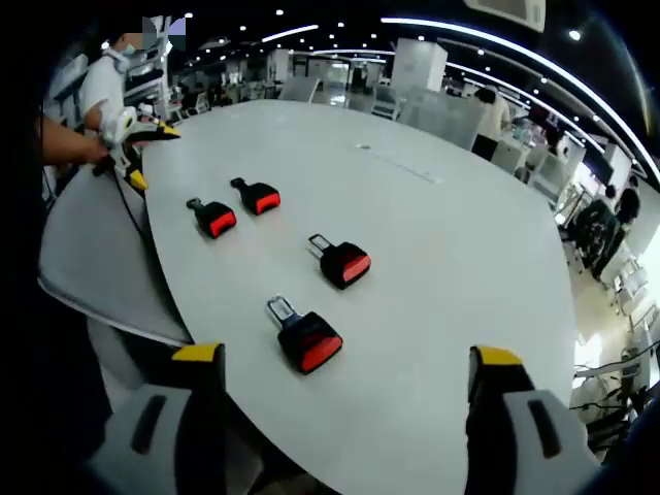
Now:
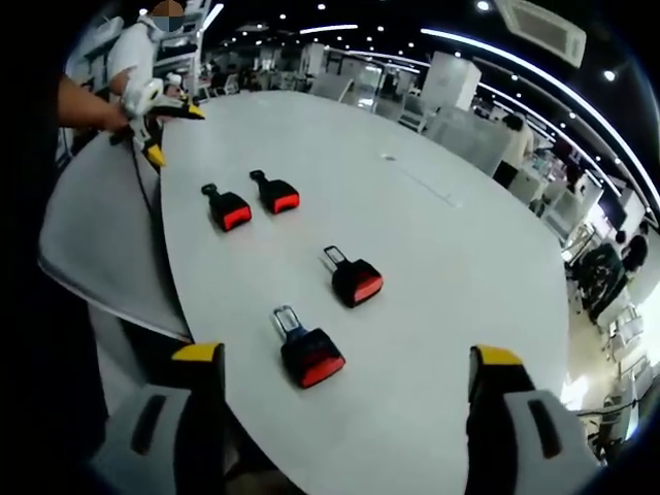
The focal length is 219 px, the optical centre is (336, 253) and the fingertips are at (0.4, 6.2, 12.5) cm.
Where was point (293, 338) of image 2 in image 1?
[288, 325]
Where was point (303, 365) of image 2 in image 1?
[301, 349]
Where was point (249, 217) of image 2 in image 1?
[234, 221]
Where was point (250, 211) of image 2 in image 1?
[234, 216]
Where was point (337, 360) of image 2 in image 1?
[334, 339]
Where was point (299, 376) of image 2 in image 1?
[298, 361]
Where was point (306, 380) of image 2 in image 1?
[306, 363]
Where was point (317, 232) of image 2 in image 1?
[300, 224]
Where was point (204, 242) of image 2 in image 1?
[194, 252]
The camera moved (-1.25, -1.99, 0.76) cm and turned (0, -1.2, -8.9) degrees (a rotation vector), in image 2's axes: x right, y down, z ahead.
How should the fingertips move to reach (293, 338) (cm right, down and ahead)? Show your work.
In image 1: (288, 325)
Lens distortion: too large to triangulate
Depth: about 20.0 cm
Right of the camera: about -4.2 cm
Down from the camera: about 8.4 cm
Offset = (right, down, depth) - fingertips = (-4.2, 8.4, 20.0) - (0.4, 6.2, 12.5) = (-4.6, 2.2, 7.5) cm
If I closed now, would that point be between the fingertips? no
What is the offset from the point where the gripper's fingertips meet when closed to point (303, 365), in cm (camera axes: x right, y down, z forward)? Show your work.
In image 1: (301, 349)
Lens distortion: too large to triangulate
Depth: about 17.6 cm
Right of the camera: about -3.0 cm
Down from the camera: about 10.0 cm
Offset = (right, down, depth) - fingertips = (-3.0, 10.0, 17.6) - (0.4, 6.2, 12.5) = (-3.4, 3.8, 5.1) cm
If I closed now, would that point be between the fingertips? no
